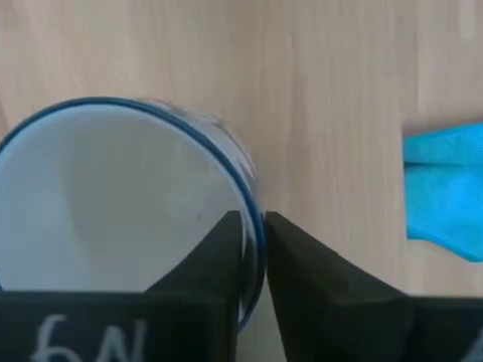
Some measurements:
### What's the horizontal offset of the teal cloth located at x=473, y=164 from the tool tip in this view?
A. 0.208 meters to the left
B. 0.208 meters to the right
B.

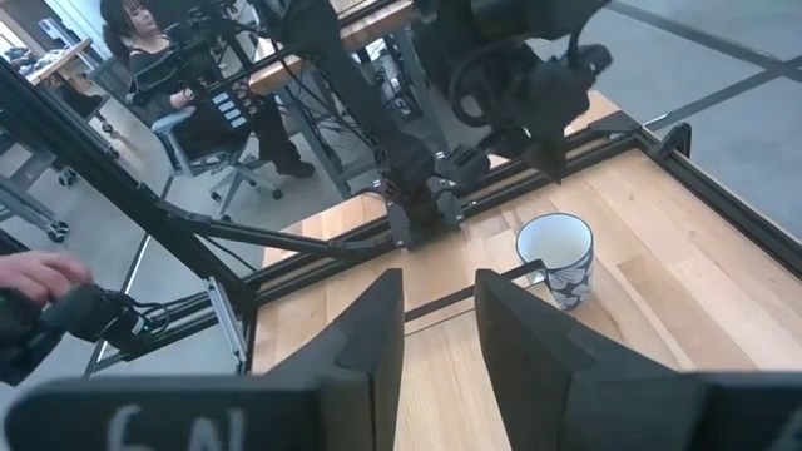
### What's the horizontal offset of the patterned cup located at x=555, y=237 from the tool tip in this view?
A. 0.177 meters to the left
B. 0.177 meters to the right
B.

